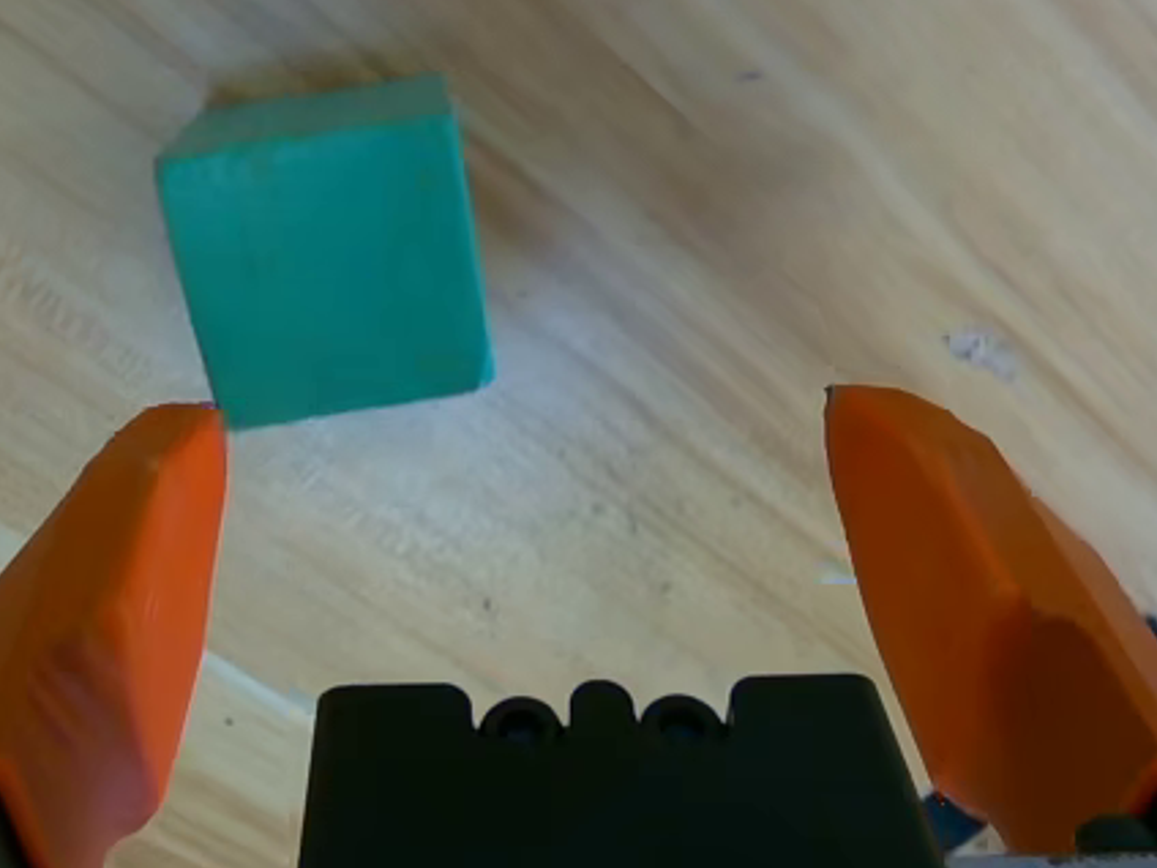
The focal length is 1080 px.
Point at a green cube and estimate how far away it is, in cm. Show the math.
Position in the image: (320, 227)
Edge pixels: (182, 277), (473, 229)
Apparent size = sqrt((473 - 182)^2 + (277 - 229)^2) = 295 px
Real size: about 4.0 cm
Distance = focal length * real size / apparent size = 1080 * 4.0 / 295 = 14.6 cm
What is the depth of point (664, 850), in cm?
6.8
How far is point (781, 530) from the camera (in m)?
0.21
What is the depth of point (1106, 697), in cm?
8.9
